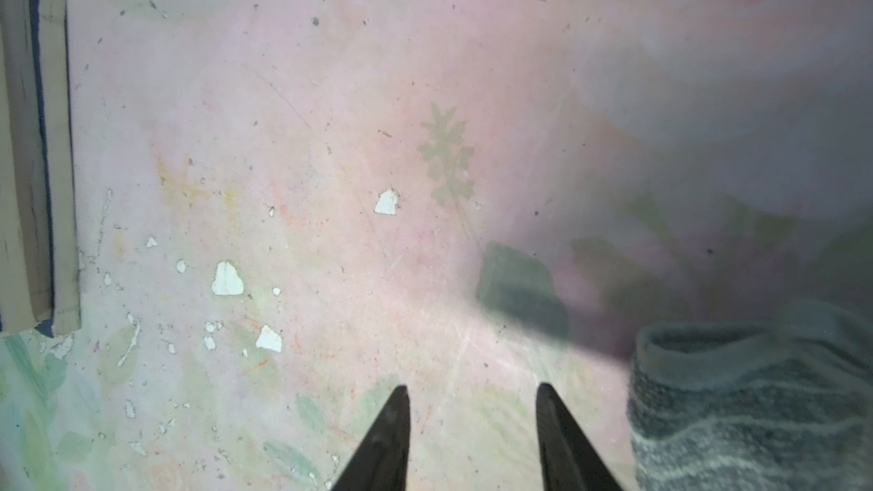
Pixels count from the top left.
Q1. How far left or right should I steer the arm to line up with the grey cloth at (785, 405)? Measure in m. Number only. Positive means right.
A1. 0.090

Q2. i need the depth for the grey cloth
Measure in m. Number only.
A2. 0.094

